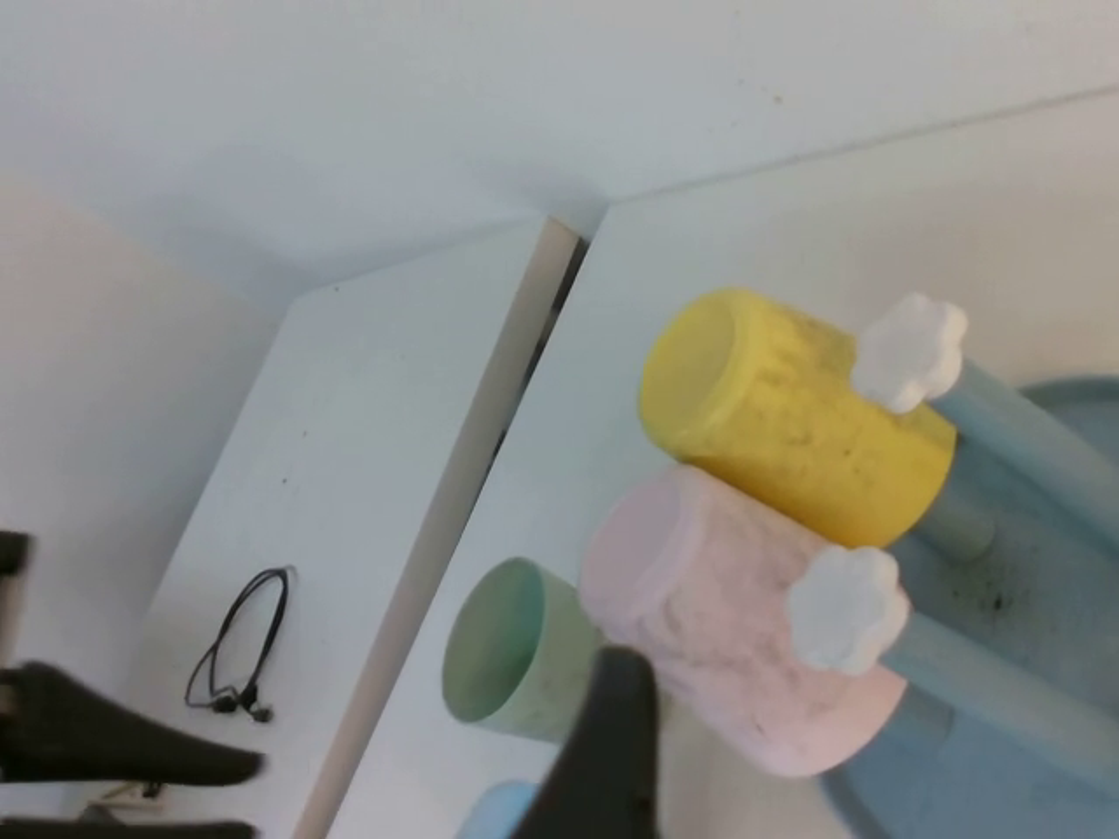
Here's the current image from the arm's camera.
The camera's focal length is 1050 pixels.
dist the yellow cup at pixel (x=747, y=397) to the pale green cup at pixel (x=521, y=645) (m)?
0.244
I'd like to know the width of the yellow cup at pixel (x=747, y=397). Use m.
0.060
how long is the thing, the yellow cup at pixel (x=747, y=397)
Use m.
0.104
